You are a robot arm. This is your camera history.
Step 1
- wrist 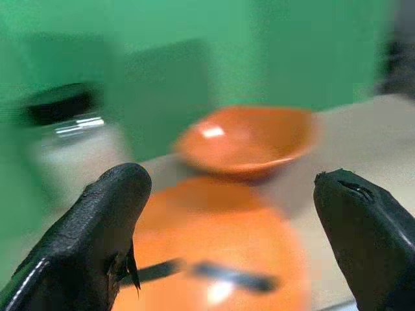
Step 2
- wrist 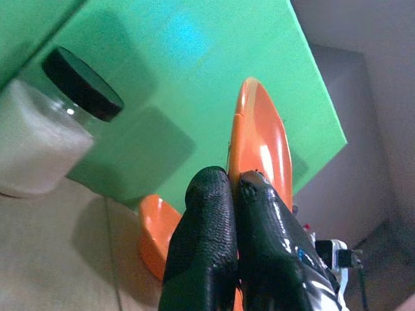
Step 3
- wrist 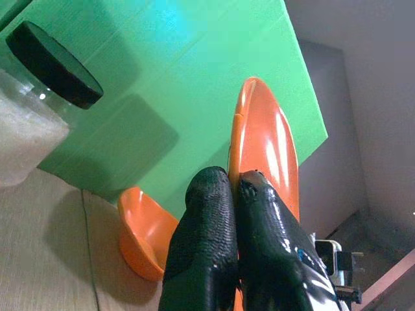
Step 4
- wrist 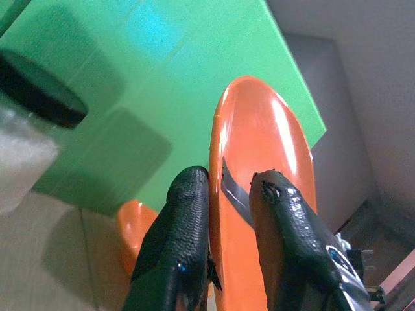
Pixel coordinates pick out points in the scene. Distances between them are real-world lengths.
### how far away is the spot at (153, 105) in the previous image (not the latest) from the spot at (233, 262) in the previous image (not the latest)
0.411 metres

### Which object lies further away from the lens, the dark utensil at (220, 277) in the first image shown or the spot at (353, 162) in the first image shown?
the spot at (353, 162) in the first image shown

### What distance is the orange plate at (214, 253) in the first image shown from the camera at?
0.287 metres

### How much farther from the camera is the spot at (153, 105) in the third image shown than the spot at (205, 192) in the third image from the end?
0.372 metres

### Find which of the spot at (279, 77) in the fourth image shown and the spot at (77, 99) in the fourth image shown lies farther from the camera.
the spot at (279, 77) in the fourth image shown

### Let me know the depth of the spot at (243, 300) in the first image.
0.236 metres

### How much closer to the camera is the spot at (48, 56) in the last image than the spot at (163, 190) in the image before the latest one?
0.206 metres

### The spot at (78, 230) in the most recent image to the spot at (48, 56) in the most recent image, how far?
0.250 metres

